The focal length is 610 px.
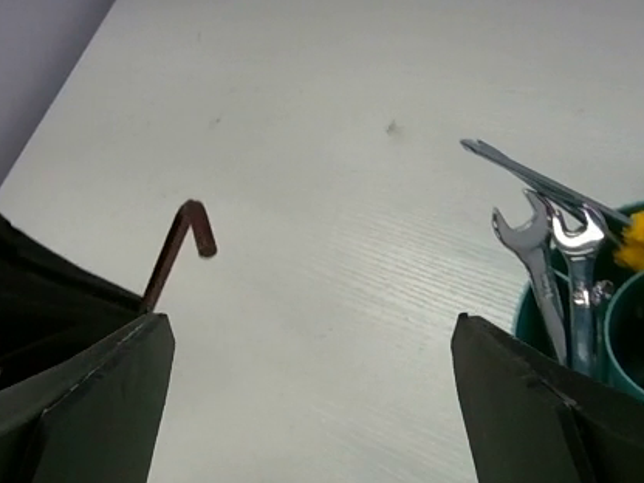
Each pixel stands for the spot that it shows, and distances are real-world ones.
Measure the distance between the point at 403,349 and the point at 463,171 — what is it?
14.0cm

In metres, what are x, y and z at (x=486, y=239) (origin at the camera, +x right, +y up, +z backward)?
(0.114, 0.002, -0.425)

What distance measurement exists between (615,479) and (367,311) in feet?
1.23

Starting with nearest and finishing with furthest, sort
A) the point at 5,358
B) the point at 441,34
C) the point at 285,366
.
1. the point at 5,358
2. the point at 285,366
3. the point at 441,34

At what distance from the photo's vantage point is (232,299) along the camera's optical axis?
1.644ft

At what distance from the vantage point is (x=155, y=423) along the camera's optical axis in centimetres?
13.5

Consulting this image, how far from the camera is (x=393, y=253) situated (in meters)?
0.45

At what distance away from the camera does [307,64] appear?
577mm

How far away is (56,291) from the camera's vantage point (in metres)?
0.27

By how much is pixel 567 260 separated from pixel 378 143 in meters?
0.24

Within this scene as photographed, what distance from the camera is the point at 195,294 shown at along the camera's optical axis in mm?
521

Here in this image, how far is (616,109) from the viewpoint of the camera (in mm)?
422

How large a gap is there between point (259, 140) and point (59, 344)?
32.4 centimetres

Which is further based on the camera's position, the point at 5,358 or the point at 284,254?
the point at 284,254

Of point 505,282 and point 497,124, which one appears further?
point 497,124

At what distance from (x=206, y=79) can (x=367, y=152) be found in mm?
228

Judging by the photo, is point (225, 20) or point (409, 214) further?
point (225, 20)

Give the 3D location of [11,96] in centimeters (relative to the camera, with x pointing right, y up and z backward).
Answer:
(-38.6, 18.0, -74.5)

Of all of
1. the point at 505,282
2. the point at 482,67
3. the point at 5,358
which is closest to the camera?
the point at 5,358

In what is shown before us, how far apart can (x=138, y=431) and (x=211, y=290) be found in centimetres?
39.8

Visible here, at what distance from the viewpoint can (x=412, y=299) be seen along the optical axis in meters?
0.43

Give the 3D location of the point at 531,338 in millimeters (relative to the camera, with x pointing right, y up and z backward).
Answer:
(104, -48, -306)

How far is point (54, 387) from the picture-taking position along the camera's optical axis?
0.313 ft
